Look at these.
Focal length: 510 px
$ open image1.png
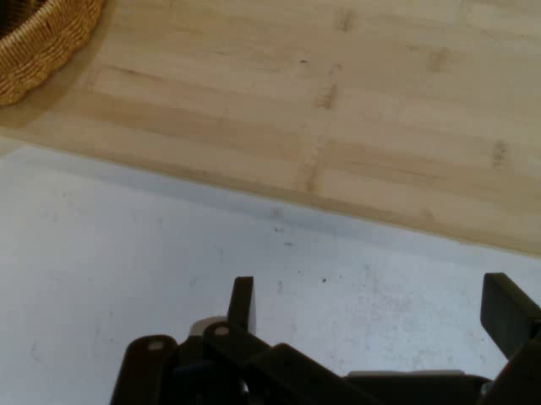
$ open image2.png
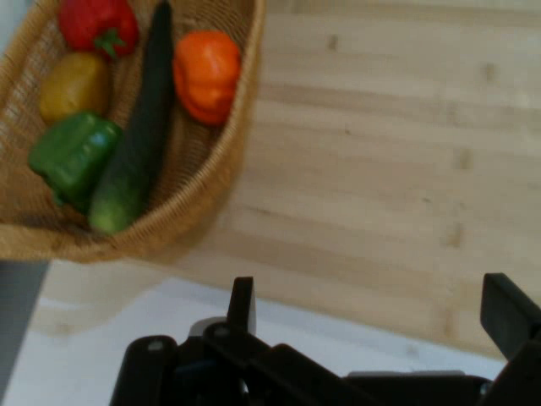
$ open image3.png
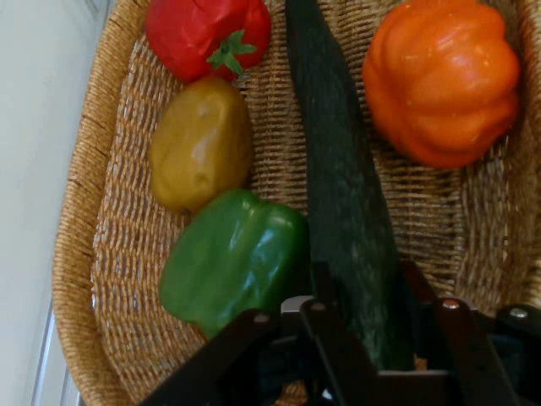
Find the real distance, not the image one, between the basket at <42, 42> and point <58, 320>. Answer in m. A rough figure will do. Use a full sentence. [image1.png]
The real-world distance between the basket at <42, 42> and point <58, 320> is approximately 0.19 m.
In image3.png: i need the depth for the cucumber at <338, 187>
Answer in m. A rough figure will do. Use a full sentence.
Seen from the camera, the cucumber at <338, 187> lies at a depth of 0.23 m.
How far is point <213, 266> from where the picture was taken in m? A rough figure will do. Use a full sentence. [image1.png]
In camera coordinates, point <213, 266> has a depth of 0.36 m.
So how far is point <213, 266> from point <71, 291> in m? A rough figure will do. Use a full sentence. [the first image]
The actual distance between point <213, 266> and point <71, 291> is close to 0.10 m.
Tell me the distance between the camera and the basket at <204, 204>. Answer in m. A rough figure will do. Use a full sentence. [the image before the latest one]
The basket at <204, 204> appears at a camera distance of 0.43 m.
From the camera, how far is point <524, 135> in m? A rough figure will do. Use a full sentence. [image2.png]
The distance between the lens and point <524, 135> is 0.43 m.
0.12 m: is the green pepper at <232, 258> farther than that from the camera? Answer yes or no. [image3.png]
Yes
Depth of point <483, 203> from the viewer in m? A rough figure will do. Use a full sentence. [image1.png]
Point <483, 203> sits 0.35 m from the camera.
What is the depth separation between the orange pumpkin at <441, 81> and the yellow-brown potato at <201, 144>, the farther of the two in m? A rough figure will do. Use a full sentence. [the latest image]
The depth of the yellow-brown potato at <201, 144> exceeds that of the orange pumpkin at <441, 81> by 0.07 m.
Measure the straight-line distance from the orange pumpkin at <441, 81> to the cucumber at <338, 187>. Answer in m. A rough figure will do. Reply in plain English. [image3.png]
Straight-line distance, the orange pumpkin at <441, 81> to the cucumber at <338, 187>: 0.06 m.
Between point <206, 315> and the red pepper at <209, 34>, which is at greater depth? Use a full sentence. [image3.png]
Comparing how far point <206, 315> and the red pepper at <209, 34> are from the camera, the farther is the red pepper at <209, 34>.
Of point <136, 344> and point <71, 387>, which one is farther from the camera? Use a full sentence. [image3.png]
When point <71, 387> and point <136, 344> are compared by camera distance, the farther is point <71, 387>.
